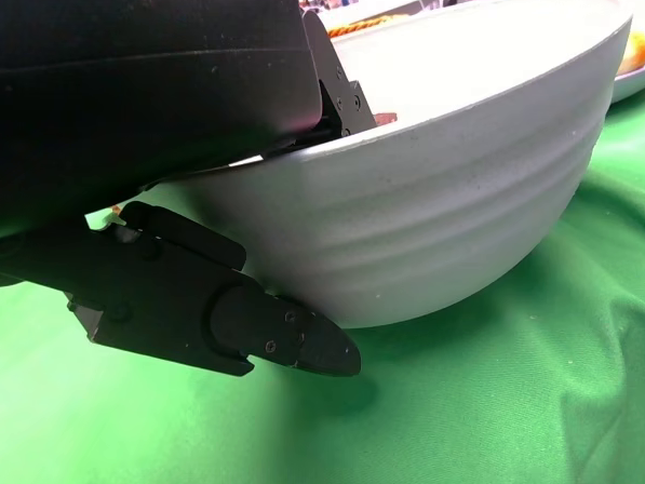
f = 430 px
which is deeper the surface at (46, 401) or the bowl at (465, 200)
surface at (46, 401)
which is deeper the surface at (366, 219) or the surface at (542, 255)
surface at (542, 255)
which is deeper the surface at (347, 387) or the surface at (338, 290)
surface at (347, 387)
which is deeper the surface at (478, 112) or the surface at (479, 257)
surface at (479, 257)
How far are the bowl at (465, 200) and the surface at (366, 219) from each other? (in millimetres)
24
